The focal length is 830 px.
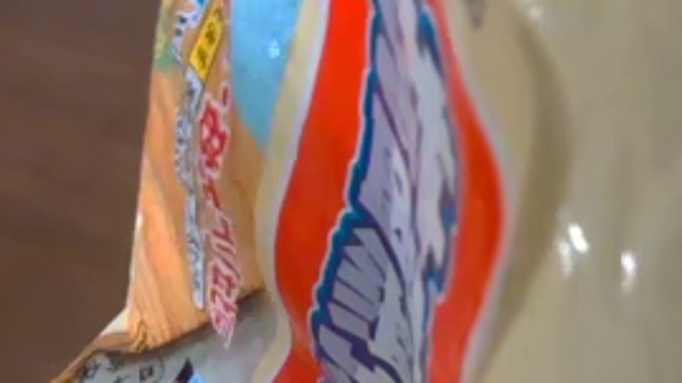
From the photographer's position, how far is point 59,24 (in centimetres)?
38.0

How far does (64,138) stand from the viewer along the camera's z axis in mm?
345

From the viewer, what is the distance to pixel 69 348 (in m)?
0.294

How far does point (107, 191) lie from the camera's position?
12.71 inches

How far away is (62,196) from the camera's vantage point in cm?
33.0

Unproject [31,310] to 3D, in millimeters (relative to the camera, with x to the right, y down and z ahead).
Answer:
(-109, 43, 309)

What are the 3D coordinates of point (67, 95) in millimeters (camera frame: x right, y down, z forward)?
(-110, -39, 357)

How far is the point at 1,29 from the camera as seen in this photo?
1.290ft

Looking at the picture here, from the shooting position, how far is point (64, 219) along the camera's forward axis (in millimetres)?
324

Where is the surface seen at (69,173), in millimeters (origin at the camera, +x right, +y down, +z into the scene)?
(-103, -6, 335)

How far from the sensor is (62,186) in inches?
13.08

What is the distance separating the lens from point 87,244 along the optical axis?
12.37 inches
